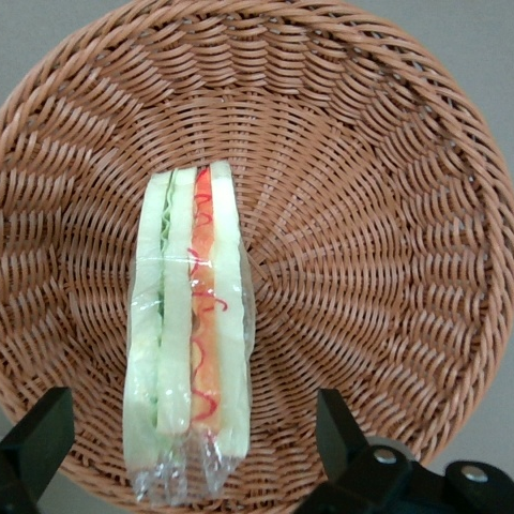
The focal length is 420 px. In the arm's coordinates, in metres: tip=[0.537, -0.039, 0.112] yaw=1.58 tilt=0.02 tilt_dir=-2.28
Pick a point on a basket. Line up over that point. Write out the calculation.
Basket: pixel (398, 213)
Going straight down, the gripper lands at: (198, 395)
Offset right in the picture: about 0.115 m
Offset up in the picture: about 0.066 m
Picture right, in the arm's axes = (cos(yaw), sin(yaw)) = (cos(1.58), sin(1.58)) = (-0.009, 1.000)
Picture up, in the arm's axes = (-sin(yaw), cos(yaw)) = (-1.000, -0.009)
Move = offset right * picture right + offset up * picture up = 0.115 * (-0.009, 1.000) + 0.066 * (-1.000, -0.009) = (-0.067, 0.114) m
New position = tip + move = (0.537, -0.039) + (-0.067, 0.114) = (0.470, 0.075) m
Distance to move = sqrt((-0.067)^2 + 0.114^2) = 0.132 m
Lined up before moving (within 0.02 m)? 0.132 >= 0.02, so no
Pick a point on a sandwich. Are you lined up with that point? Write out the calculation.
Sandwich: pixel (190, 320)
Going straight down, the gripper lands at: (198, 395)
Offset right in the picture: about -0.005 m
Offset up in the picture: about 0.025 m
Picture right, in the arm's axes = (cos(yaw), sin(yaw)) = (cos(1.58), sin(1.58)) = (-0.009, 1.000)
Picture up, in the arm's axes = (-sin(yaw), cos(yaw)) = (-1.000, -0.009)
Move = offset right * picture right + offset up * picture up = -0.005 * (-0.009, 1.000) + 0.025 * (-1.000, -0.009) = (-0.025, -0.005) m
New position = tip + move = (0.537, -0.039) + (-0.025, -0.005) = (0.512, -0.044) m
Distance to move = sqrt((-0.025)^2 + (-0.005)^2) = 0.025 m
Lined up (within 0.02 m)? 0.025 >= 0.02, so no
